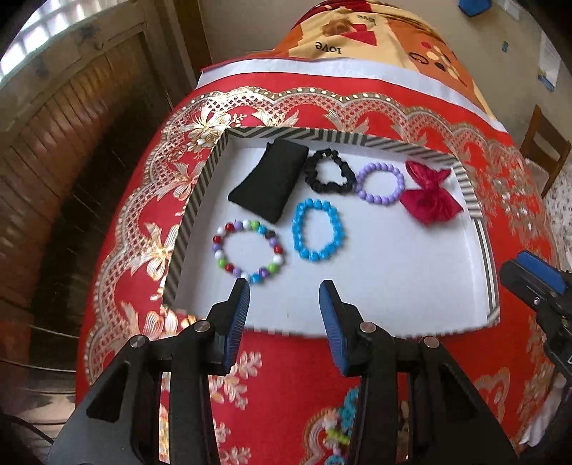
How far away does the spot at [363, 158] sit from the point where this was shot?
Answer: I'd say 265 mm.
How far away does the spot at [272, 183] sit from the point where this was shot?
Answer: I'd say 217 mm.
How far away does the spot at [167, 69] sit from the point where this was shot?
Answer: I'd say 416 mm.
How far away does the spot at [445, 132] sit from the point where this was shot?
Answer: I'd say 280 mm.
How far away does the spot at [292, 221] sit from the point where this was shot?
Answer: I'd say 221 mm.
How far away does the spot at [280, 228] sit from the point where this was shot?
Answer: I'd say 225 mm.
